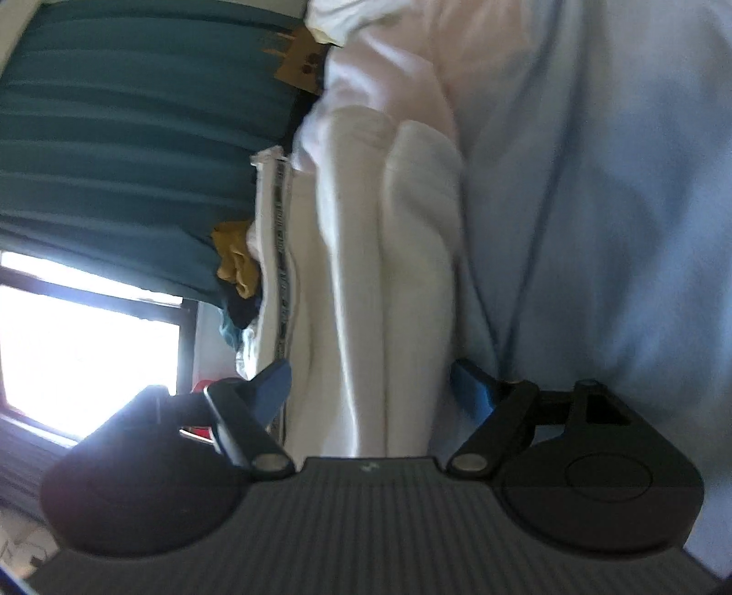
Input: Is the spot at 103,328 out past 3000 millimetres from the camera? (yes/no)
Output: no
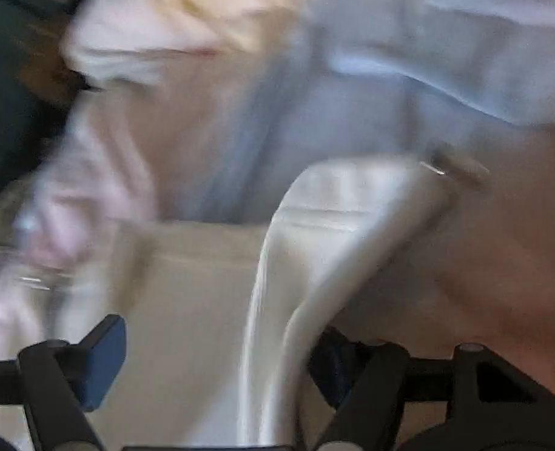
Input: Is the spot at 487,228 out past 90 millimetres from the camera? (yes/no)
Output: yes
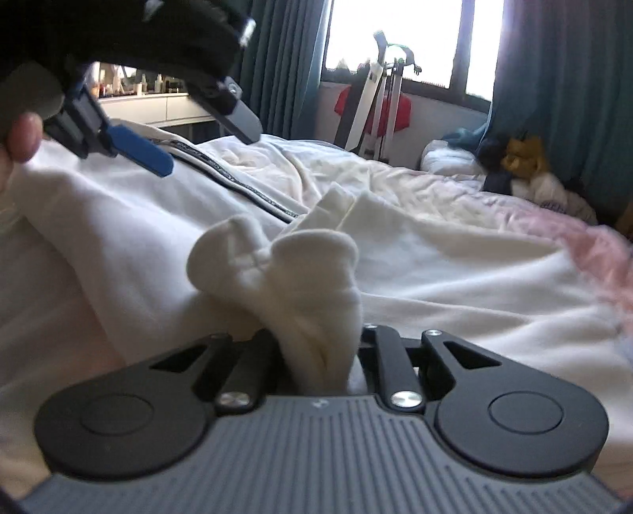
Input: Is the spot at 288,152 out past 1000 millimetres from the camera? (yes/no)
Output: no
